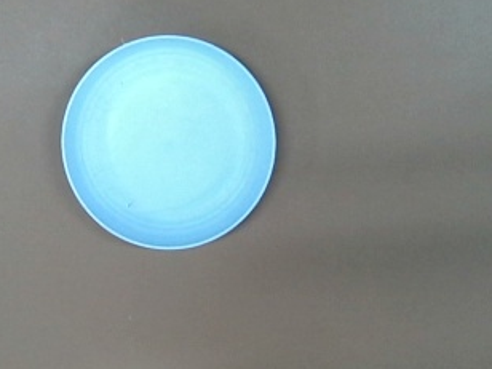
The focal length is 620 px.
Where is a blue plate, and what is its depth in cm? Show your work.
Pixel: (168, 139)
Edges: (169, 35), (169, 248)
Span in the image = 248 − 35 = 213 px
True span ≈ 19.8 cm
Distance from the camera = focal length × true span ÷ span in the image = 620 × 19.8 ÷ 213 = 57.6 cm
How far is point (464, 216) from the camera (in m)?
0.596
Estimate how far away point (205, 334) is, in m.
0.632
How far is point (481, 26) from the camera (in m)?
0.562
